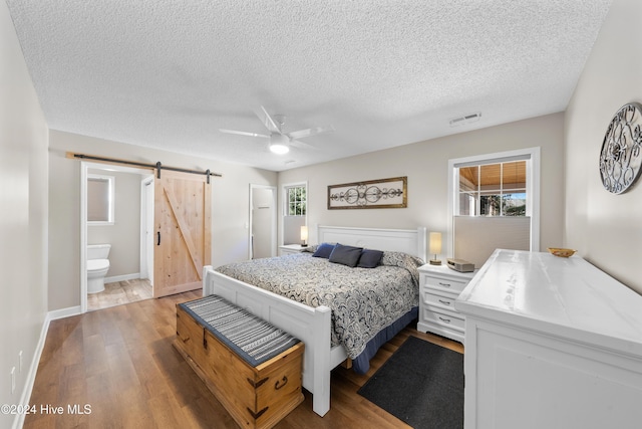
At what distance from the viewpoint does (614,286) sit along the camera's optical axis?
1034mm

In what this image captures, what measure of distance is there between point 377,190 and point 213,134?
2646mm

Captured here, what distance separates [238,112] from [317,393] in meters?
2.65

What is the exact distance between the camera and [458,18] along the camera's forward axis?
4.52 ft

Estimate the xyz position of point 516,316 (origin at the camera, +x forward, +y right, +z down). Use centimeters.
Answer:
(74, 60, 32)

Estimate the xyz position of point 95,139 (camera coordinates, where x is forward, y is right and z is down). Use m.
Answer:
(3.48, -3.26, -1.09)

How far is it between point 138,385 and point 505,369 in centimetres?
257

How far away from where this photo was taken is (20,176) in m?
1.70

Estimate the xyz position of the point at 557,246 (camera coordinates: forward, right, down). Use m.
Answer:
(2.60, 2.56, 0.35)

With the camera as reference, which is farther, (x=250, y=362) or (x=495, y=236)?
(x=495, y=236)

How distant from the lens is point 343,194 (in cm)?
455

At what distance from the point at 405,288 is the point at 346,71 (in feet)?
7.76

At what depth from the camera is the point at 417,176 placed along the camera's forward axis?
11.8 feet

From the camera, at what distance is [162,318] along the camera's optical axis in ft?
10.5

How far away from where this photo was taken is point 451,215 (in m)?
3.24

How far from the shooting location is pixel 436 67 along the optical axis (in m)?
1.82

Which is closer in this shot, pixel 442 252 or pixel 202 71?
pixel 202 71

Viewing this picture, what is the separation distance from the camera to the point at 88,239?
4.54m

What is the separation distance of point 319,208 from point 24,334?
4019mm

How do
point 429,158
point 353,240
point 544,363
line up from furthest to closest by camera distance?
1. point 353,240
2. point 429,158
3. point 544,363

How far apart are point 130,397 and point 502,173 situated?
170 inches

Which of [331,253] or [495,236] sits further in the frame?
[331,253]

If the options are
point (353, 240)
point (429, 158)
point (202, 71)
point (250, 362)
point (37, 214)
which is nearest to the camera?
point (250, 362)
